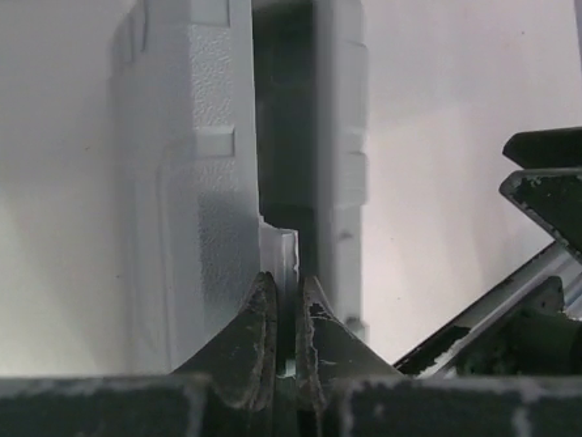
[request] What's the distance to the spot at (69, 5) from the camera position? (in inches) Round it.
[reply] approx. 10 inches
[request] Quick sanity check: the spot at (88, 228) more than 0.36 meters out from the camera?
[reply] nope
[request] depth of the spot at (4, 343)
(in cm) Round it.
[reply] approx. 23 centimeters
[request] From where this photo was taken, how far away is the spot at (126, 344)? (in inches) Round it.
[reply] approx. 10 inches
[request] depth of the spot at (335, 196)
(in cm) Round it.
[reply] approx. 15 centimeters
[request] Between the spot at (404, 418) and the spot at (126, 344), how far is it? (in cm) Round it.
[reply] approx. 25 centimeters
